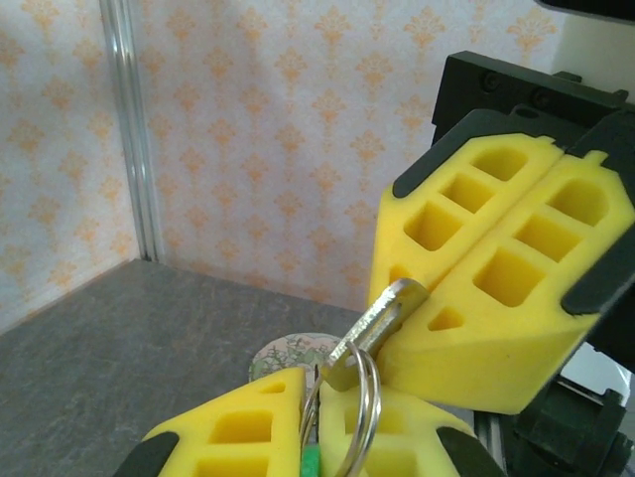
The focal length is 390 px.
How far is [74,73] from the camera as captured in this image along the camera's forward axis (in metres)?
0.67

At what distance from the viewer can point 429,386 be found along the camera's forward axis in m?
0.08

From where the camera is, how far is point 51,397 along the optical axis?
19.81 inches

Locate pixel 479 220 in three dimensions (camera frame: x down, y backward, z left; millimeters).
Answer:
(-4, -82, -35)

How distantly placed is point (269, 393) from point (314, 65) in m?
0.65

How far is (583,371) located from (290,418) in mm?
395

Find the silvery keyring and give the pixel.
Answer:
(369, 398)

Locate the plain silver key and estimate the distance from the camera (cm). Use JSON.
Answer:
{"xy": [382, 322], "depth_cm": 7.1}

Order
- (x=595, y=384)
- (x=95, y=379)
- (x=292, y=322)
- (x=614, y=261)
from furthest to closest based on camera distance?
(x=292, y=322) → (x=95, y=379) → (x=595, y=384) → (x=614, y=261)

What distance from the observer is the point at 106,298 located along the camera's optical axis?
0.71m

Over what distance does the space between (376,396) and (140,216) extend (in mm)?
889

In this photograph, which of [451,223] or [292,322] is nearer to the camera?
[451,223]

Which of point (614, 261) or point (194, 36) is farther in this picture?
point (194, 36)

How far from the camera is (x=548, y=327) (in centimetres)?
6.8

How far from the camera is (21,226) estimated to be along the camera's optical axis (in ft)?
2.08

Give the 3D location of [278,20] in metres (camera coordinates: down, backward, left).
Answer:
(-0.360, -0.638, 0.057)

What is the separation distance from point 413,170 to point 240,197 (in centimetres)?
71.9

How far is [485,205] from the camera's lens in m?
0.08

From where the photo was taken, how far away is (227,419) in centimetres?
7.0
